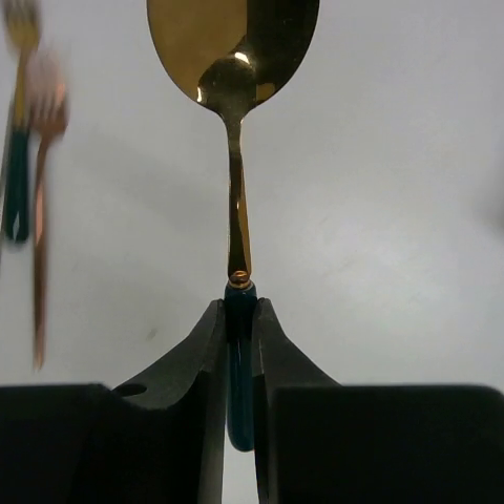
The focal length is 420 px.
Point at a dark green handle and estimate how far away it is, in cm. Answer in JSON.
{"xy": [17, 205], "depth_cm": 26.8}
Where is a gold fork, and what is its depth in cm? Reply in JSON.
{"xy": [19, 25], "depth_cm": 26.8}
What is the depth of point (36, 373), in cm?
27.1
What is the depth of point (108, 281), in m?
0.27
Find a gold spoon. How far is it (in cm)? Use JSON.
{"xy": [229, 53], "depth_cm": 11.2}
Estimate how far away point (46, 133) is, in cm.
26.9
